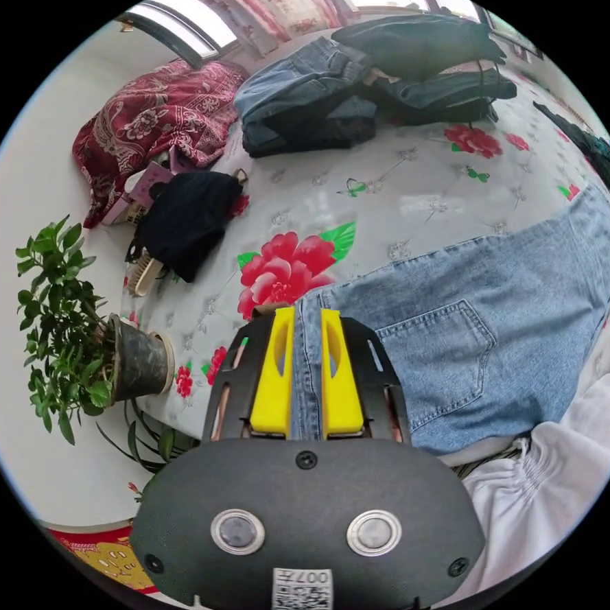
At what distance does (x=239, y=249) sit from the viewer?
396mm

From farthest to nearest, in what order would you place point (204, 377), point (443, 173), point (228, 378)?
point (204, 377) → point (443, 173) → point (228, 378)

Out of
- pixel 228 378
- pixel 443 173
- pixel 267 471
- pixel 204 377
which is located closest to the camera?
pixel 267 471

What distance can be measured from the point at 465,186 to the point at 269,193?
0.407 m

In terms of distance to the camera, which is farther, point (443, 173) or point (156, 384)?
point (156, 384)

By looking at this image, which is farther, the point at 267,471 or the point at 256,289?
the point at 256,289

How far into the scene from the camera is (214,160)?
583mm

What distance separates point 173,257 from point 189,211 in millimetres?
119

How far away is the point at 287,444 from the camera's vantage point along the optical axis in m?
0.049

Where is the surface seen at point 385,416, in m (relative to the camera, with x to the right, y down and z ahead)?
(0.030, 0.042, 0.061)

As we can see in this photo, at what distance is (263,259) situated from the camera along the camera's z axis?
1.188 feet

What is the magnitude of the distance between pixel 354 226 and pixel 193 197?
1.306 feet

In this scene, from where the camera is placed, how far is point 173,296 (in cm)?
48.2

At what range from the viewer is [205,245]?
407mm

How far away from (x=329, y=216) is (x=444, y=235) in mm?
198

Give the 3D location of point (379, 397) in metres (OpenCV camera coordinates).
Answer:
(0.030, 0.037, 0.068)

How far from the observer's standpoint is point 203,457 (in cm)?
4.3

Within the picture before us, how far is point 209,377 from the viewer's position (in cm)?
35.9

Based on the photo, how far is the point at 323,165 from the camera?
14.20 inches

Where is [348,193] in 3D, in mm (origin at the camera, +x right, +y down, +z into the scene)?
(80, -207, 319)

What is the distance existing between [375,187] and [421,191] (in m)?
0.083

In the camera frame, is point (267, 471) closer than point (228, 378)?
Yes
